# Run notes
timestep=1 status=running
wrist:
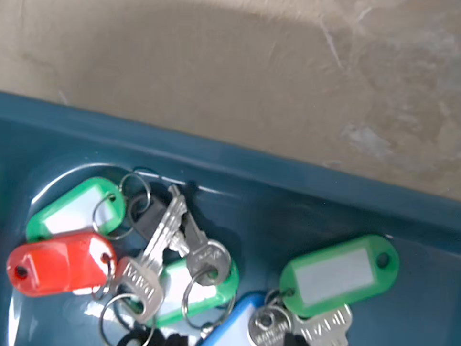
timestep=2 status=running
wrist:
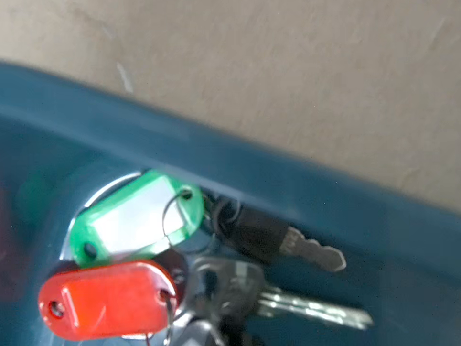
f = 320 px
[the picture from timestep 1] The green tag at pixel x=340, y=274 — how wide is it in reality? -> 23 millimetres
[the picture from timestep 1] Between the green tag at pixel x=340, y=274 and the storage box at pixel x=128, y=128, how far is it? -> 97 millimetres
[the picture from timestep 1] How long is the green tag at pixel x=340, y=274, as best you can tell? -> 49 millimetres
